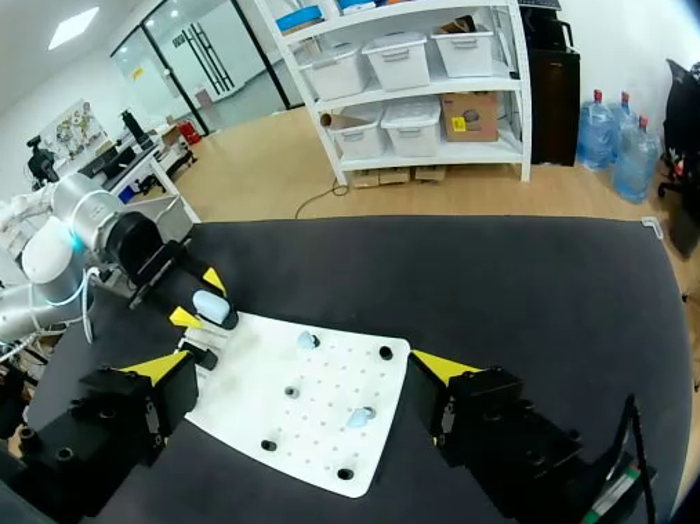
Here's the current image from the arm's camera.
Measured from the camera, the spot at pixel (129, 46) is two hundred fifty-four centimetres away.
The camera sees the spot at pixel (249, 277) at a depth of forty-one centimetres.
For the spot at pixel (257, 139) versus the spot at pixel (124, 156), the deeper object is the spot at pixel (257, 139).
